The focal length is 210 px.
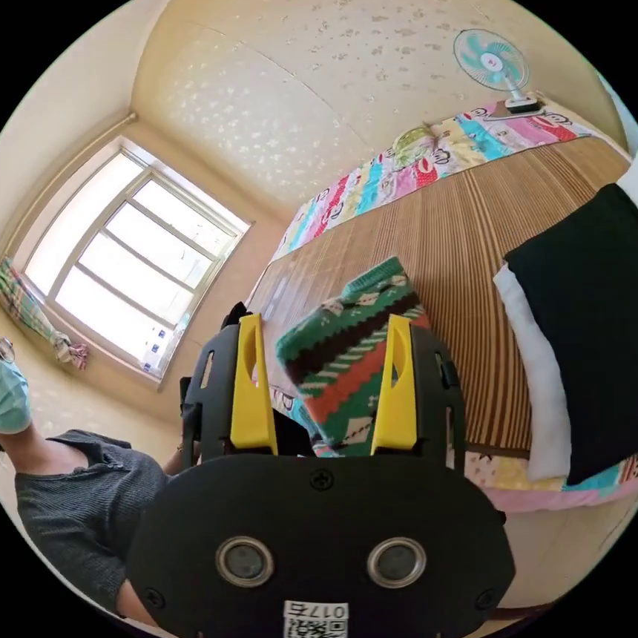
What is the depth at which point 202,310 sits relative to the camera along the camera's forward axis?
5.569 ft

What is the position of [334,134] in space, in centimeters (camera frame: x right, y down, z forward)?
(11.0, -132.9, 115.6)

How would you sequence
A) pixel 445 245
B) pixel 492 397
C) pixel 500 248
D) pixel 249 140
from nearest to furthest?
pixel 492 397, pixel 500 248, pixel 445 245, pixel 249 140

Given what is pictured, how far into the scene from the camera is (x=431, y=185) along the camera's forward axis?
0.627 metres

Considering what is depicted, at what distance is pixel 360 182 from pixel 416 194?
626 millimetres

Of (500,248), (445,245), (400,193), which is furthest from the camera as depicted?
(400,193)

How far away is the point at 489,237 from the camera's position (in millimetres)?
375

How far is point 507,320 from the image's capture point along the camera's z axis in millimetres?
285

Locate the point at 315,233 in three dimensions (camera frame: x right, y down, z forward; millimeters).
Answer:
(-21, -517, 1199)

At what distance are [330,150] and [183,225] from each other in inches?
64.27

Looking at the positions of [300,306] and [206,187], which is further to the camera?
[206,187]

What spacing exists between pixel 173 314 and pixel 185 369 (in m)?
0.541

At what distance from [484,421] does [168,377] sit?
2.058 m

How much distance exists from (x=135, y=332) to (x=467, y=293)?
2.254 meters

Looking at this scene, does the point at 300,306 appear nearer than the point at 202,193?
Yes

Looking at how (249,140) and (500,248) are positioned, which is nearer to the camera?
(500,248)

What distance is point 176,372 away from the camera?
1550mm

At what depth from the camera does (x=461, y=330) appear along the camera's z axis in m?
0.347

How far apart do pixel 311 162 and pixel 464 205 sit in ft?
4.701

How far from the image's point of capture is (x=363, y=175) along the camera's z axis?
3.872ft

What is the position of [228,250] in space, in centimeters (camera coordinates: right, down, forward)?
(-94.6, -71.2, 198.6)

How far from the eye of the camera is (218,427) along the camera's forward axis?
61mm

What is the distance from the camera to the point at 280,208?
2000 millimetres
